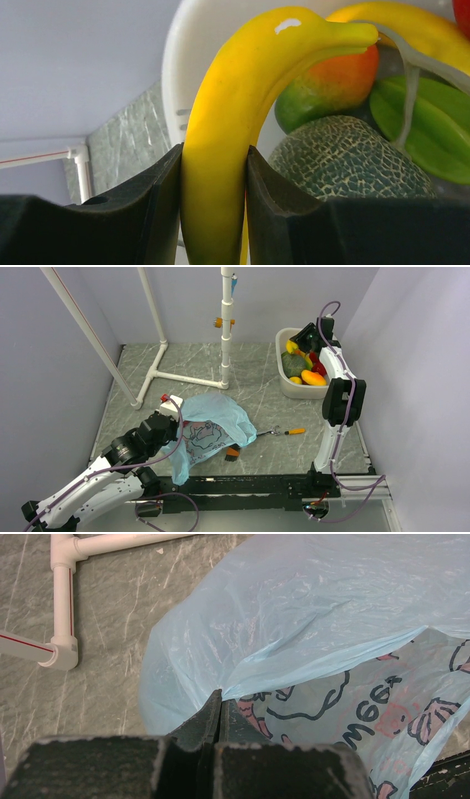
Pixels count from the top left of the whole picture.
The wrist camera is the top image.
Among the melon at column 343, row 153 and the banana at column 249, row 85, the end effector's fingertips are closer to the banana.
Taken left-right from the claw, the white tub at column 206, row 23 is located 0.9 centimetres to the left.
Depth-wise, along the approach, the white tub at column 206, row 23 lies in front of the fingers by 9.1 centimetres.
